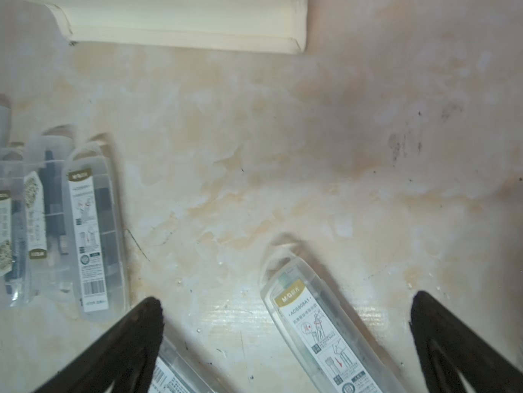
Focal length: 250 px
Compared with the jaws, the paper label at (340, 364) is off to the right.
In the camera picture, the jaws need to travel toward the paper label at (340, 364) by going down.
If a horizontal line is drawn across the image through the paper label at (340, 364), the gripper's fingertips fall above it.
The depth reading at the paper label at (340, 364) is 168 millimeters.
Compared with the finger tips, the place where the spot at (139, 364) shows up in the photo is lower.
